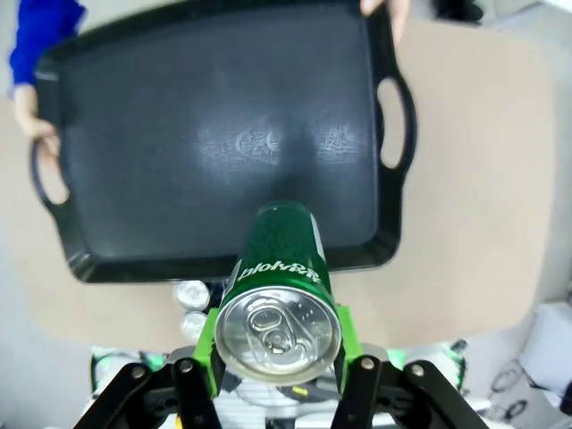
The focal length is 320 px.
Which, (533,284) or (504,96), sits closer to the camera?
(504,96)

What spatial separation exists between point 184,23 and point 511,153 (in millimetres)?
554

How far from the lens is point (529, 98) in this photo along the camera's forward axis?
448 millimetres

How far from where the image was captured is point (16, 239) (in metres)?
0.557

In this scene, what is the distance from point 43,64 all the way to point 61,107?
0.062m

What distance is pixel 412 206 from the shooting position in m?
0.511

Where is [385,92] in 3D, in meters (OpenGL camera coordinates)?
(0.153, 0.202, -0.462)

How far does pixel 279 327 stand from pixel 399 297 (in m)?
0.505

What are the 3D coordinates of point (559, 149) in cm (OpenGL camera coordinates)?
(150.7, 40.4, -130.4)

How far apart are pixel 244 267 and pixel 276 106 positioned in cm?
22.1

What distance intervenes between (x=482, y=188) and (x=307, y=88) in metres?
0.383

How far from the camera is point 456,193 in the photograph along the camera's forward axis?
1.649 ft

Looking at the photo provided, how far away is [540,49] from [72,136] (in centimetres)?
78.1

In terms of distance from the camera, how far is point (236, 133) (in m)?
0.321

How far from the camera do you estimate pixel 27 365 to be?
1.827 m

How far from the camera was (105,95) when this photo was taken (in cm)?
30.4

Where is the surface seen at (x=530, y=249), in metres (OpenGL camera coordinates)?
(0.493, -0.055, -0.527)

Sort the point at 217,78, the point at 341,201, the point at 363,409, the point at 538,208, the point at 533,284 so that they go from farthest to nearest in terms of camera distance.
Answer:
the point at 533,284
the point at 538,208
the point at 341,201
the point at 217,78
the point at 363,409

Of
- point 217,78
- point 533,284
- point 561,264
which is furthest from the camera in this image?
point 561,264

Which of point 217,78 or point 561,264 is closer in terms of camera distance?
point 217,78

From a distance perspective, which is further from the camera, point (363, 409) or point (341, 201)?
point (341, 201)

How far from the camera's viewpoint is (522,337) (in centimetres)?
161.3

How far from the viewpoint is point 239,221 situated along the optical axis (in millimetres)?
347
